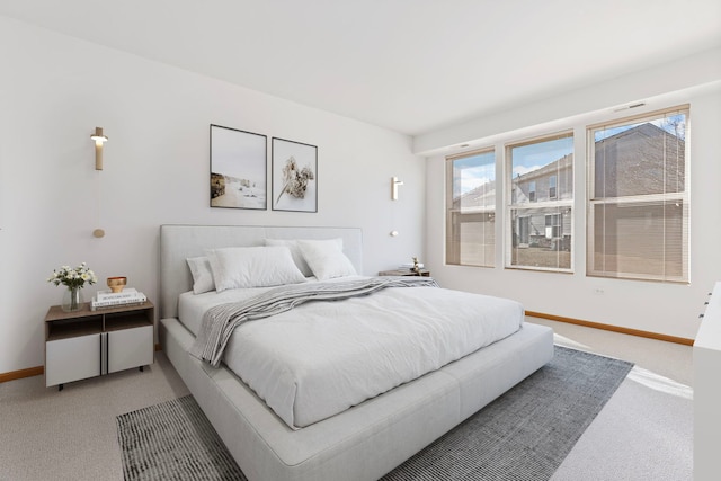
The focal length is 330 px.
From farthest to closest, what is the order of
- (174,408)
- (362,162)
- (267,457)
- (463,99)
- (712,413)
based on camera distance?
1. (362,162)
2. (463,99)
3. (174,408)
4. (267,457)
5. (712,413)

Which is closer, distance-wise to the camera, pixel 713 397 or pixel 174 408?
pixel 713 397

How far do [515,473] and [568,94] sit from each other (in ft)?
12.6

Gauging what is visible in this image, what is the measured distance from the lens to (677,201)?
3.39m

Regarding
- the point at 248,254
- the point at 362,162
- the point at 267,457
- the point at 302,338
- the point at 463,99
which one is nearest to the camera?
the point at 267,457

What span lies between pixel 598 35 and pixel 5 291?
497 centimetres

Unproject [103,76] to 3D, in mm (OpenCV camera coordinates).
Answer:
(-2193, -1401, 2852)

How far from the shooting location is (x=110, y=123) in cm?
289

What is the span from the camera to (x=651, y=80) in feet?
10.5

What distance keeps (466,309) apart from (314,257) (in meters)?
1.81

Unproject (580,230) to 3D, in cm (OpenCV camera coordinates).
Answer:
(263, -12, 399)

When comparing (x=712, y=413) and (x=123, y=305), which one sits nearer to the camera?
(x=712, y=413)

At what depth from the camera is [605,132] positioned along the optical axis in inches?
152

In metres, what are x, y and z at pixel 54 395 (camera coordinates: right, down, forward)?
(-2.10, 1.07, 2.30)

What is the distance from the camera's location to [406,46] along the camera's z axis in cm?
282

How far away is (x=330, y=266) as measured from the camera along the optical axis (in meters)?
3.60

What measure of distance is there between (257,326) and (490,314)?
1.57 m

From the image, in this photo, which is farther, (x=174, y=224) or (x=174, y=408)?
(x=174, y=224)

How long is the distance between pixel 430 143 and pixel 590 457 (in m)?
4.41

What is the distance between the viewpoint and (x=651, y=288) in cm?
353

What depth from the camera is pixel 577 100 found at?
3686 mm

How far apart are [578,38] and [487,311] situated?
2.32 m

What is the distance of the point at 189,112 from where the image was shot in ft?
10.8
